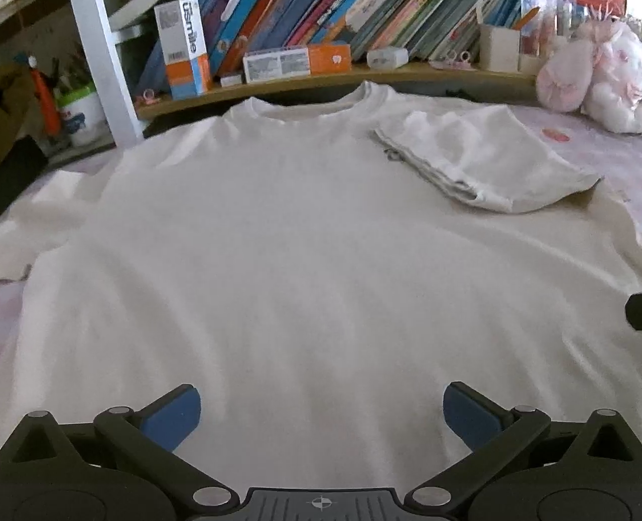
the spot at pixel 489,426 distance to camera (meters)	0.095
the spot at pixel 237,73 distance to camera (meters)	0.472
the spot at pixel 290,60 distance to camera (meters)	0.456
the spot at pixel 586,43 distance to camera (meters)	0.372
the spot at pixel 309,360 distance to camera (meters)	0.175
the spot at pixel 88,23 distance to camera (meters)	0.351
